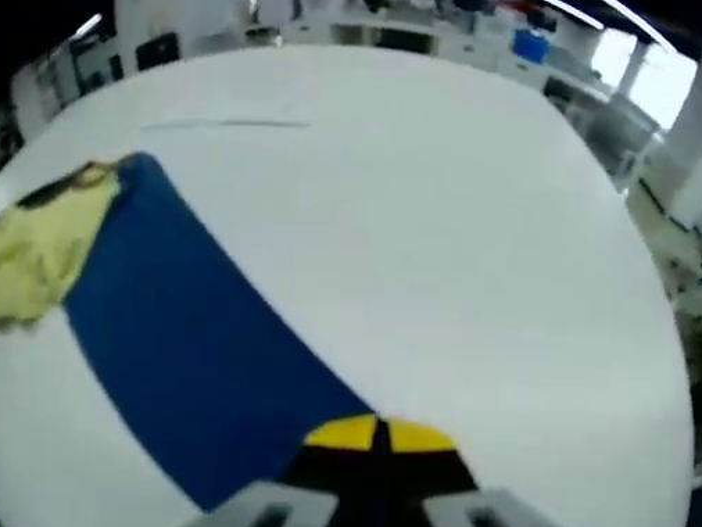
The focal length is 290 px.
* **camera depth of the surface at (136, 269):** 16.4cm.
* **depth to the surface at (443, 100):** 40.6cm.
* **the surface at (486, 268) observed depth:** 18.9cm.
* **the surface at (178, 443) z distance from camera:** 10.1cm.
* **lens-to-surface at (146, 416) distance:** 10.6cm.
